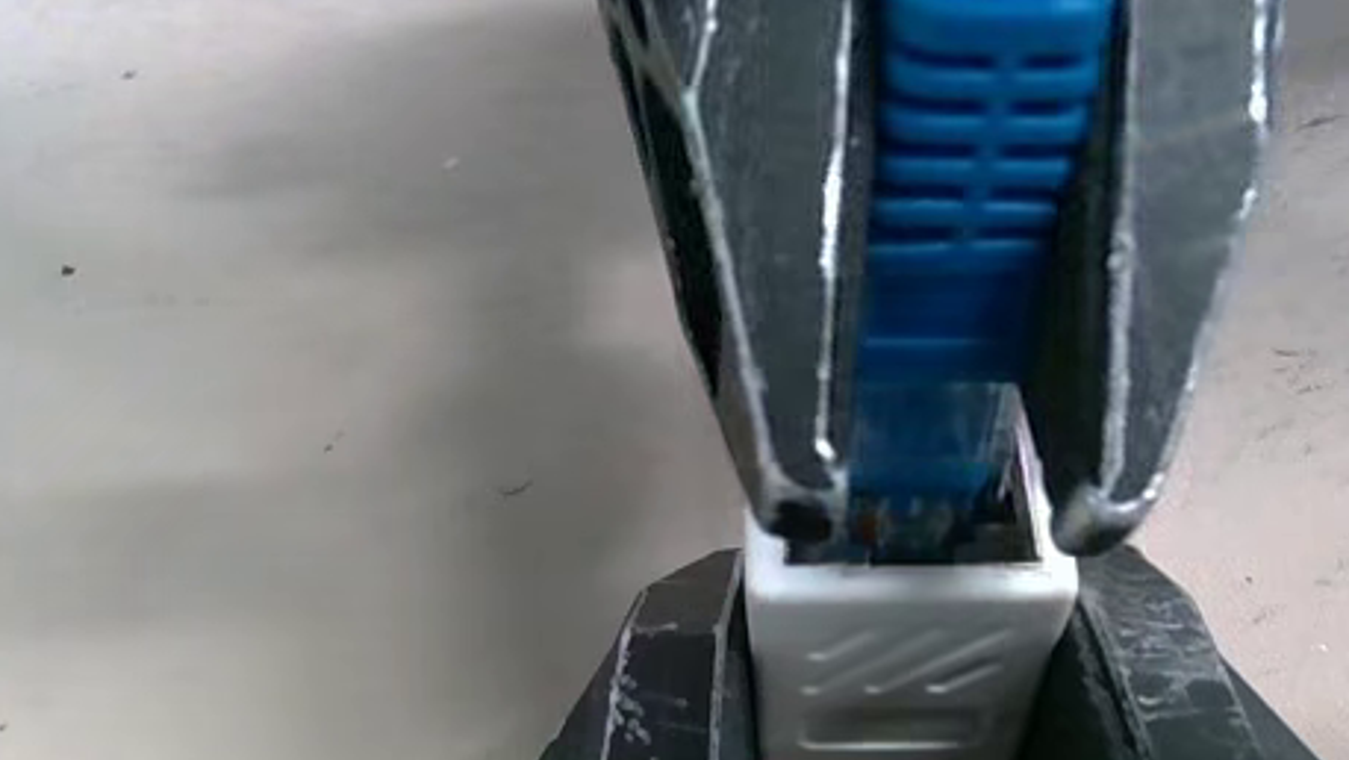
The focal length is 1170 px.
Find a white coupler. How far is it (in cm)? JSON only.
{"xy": [899, 684], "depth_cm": 8.1}
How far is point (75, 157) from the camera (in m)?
0.147
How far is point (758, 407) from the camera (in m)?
0.055
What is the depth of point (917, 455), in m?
0.072
